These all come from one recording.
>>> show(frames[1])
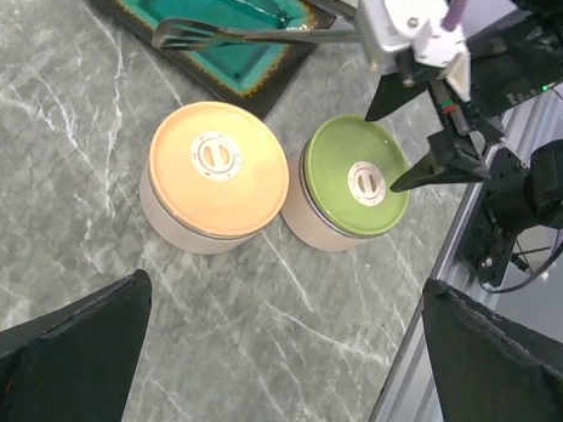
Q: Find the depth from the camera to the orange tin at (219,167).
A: About 387 mm
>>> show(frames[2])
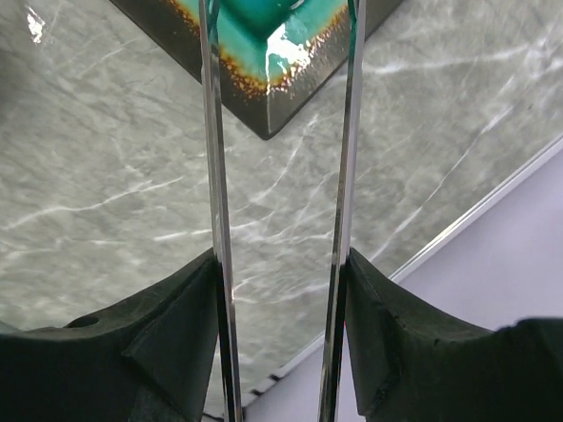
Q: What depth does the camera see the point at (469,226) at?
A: About 358 mm
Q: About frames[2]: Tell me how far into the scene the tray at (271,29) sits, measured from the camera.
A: About 233 mm
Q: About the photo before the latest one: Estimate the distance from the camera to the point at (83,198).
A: About 404 mm
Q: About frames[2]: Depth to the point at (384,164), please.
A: About 303 mm
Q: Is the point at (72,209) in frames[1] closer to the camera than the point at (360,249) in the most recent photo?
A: No
